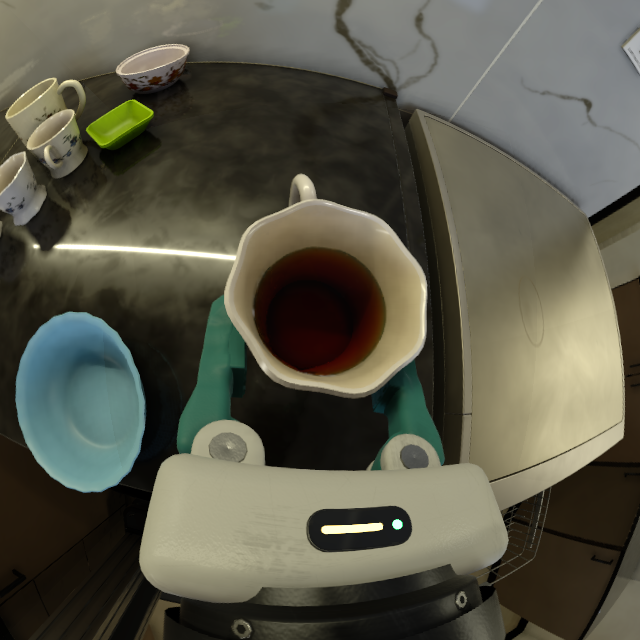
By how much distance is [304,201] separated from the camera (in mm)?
92

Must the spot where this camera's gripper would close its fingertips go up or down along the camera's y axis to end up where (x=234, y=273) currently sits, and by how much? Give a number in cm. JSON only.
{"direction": "up", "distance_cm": 1.8}

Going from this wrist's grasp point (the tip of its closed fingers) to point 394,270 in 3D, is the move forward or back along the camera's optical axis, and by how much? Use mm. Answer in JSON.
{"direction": "back", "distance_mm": 19}

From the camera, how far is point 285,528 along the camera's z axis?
0.114 feet

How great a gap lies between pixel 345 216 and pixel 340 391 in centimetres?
6.3

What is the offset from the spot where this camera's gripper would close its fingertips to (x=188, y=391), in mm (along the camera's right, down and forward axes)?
(-95, 50, 64)

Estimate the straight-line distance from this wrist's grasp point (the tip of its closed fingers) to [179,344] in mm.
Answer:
127

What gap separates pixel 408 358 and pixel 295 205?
0.064 metres

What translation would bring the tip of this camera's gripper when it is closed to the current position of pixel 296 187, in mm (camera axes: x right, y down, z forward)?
(-6, -60, -15)

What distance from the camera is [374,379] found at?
0.083 metres

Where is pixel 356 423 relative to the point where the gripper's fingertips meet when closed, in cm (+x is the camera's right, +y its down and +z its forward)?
(3.3, 7.9, 8.6)

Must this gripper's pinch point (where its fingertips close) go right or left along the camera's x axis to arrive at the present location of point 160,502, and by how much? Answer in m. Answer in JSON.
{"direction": "left", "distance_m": 0.022}

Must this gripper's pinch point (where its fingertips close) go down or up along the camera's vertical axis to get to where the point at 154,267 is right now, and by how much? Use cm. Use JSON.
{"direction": "up", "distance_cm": 4.8}

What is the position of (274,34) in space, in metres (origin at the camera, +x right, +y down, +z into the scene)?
(-0.070, -0.439, 0.257)

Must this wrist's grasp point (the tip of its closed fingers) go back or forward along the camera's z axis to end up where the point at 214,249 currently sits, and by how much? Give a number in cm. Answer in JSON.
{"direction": "forward", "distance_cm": 9.6}

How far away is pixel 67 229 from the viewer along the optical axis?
18.8cm

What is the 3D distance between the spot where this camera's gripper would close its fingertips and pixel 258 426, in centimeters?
11.1

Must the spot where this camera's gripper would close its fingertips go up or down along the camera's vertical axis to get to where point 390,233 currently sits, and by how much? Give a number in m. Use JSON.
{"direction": "up", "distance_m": 0.036}

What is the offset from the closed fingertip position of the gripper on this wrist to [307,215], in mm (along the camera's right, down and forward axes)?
(-1, -42, -26)

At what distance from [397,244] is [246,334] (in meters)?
0.063
